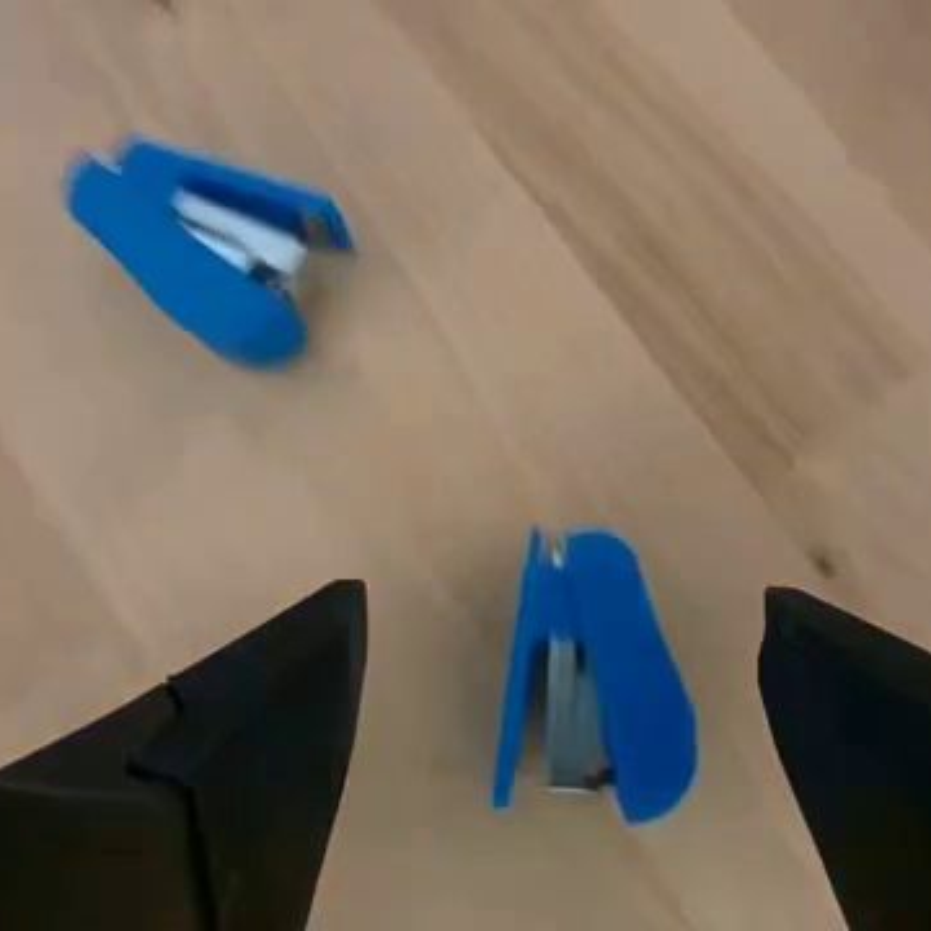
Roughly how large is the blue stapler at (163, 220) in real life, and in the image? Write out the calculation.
Real size ≈ 3.6 cm
Edge pixels: (74, 176), (294, 286)
Apparent size = √((294 - 74)² + (286 - 176)²) = 246 px
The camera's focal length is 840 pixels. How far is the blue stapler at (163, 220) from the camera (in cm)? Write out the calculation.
Depth = focal length × real size / apparent size = 840 × 3.6 / 246 = 12.3 cm
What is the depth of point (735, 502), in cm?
12.8
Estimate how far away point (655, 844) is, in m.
0.12
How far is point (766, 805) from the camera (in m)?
0.12
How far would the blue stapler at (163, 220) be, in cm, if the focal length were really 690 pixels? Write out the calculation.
Depth = focal length × real size / apparent size = 690 × 3.6 / 246 = 10.1 cm
